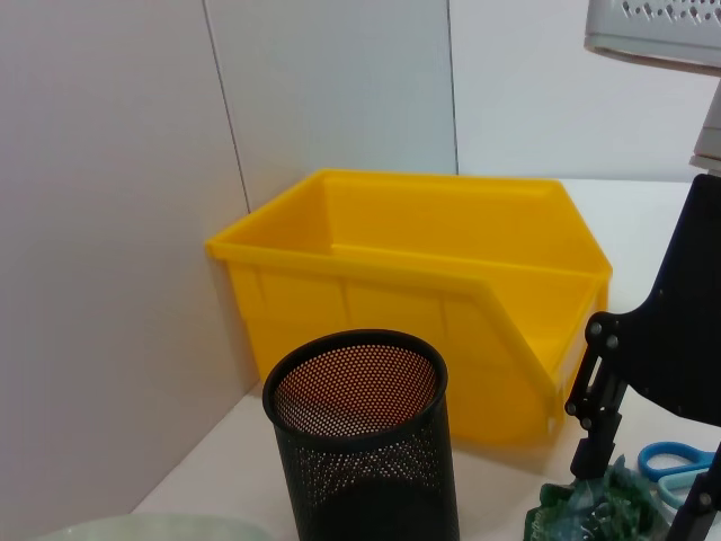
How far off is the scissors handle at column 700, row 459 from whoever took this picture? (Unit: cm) The camera is 36.7 cm from the scissors handle at column 700, row 459.
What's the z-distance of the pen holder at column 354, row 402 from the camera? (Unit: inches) Roughly 13.7 in from the viewpoint.
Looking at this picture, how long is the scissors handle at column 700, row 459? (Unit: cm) My estimate is 3.6 cm.
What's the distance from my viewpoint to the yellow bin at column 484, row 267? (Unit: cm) Depth: 48.2 cm.
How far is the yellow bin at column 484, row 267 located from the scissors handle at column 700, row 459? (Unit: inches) Somewhere around 7.0 in.
